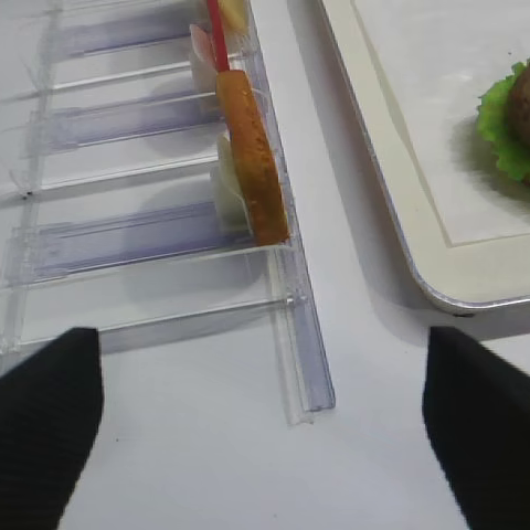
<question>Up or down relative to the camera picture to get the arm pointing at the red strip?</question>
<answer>up</answer>
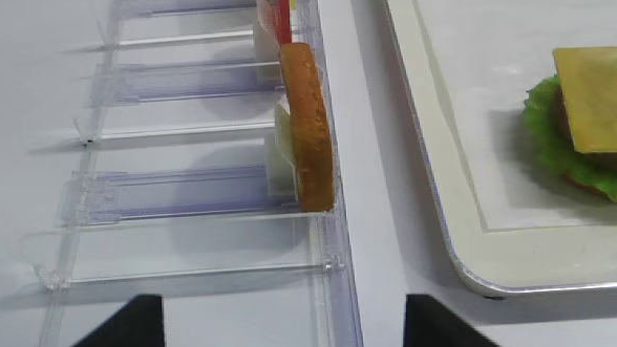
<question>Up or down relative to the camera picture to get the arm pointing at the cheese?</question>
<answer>up</answer>
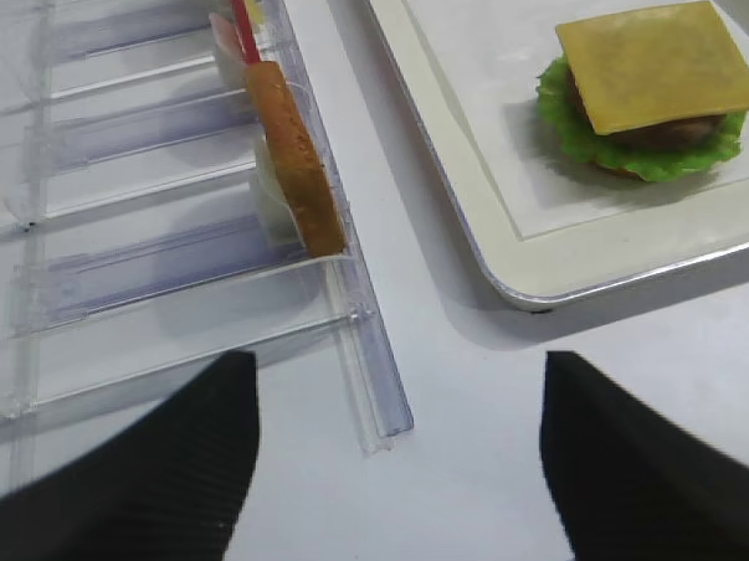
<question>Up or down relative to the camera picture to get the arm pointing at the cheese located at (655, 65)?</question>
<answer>up</answer>
